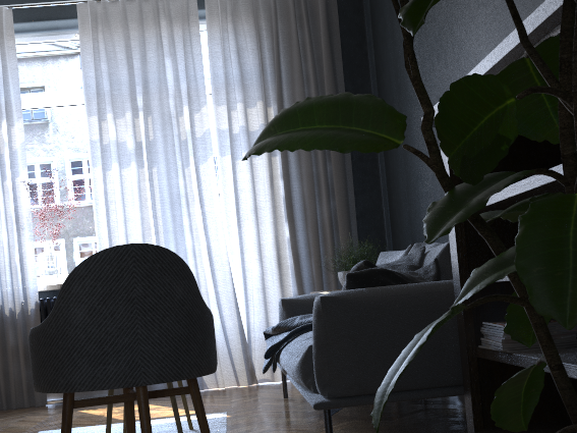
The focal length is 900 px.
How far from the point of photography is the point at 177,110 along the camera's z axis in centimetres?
636

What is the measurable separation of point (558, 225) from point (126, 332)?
7.31 ft

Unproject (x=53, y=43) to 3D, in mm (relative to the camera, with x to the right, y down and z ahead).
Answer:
(-1739, -1273, 6796)

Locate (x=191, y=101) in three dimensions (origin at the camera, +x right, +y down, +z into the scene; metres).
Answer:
(-0.67, -0.80, 6.38)

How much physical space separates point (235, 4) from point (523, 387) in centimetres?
566

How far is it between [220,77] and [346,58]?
0.96 metres

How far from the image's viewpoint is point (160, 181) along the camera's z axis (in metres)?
6.34

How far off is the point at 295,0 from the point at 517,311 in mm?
5747

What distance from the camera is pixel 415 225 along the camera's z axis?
5597 millimetres

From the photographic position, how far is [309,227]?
638cm

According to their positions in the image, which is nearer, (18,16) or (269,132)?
(269,132)

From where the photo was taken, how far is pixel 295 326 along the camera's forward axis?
4.75 m

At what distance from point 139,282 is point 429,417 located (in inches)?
67.1

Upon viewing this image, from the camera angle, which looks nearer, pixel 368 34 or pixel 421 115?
pixel 421 115

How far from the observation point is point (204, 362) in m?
3.03

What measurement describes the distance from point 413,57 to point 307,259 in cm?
546

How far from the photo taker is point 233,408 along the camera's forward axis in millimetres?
5006

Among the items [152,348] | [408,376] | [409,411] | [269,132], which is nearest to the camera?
[269,132]

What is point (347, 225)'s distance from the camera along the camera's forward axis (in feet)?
20.9

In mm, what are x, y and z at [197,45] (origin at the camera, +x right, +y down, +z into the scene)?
(-639, -1199, 6476)

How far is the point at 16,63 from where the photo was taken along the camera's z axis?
6388 millimetres

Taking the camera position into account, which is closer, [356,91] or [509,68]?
[509,68]

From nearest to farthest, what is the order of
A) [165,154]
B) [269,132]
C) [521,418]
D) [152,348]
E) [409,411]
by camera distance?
[269,132] < [521,418] < [152,348] < [409,411] < [165,154]
